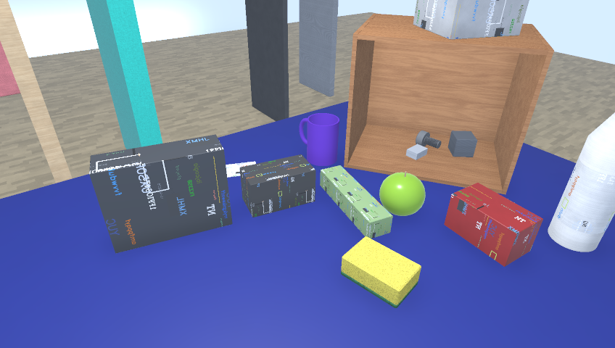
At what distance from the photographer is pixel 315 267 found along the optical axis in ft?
2.05

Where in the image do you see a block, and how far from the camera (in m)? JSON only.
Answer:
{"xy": [416, 151], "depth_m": 0.904}

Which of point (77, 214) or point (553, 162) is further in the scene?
point (553, 162)

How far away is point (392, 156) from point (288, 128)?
0.980 feet

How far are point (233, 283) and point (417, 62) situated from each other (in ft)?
2.21

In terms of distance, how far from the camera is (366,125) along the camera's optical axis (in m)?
1.06

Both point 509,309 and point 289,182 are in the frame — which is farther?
point 289,182

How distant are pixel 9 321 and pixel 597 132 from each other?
88.6 cm

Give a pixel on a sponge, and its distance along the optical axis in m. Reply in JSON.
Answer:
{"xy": [381, 271], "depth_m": 0.568}

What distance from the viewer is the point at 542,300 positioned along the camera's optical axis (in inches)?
22.62

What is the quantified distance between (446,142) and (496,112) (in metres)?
0.13

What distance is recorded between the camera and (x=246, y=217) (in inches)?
28.86

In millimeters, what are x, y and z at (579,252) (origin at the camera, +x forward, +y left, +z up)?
(661, -458, -132)

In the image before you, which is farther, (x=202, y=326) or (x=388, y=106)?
(x=388, y=106)

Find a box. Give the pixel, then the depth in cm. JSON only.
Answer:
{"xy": [356, 202], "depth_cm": 70.9}

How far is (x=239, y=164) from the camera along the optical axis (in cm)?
89.6

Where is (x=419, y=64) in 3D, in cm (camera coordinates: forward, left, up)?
(94.7, -27.0, 26.5)

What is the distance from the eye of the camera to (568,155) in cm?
244.7

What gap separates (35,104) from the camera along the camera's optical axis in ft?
5.09

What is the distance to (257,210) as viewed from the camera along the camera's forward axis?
0.73 metres
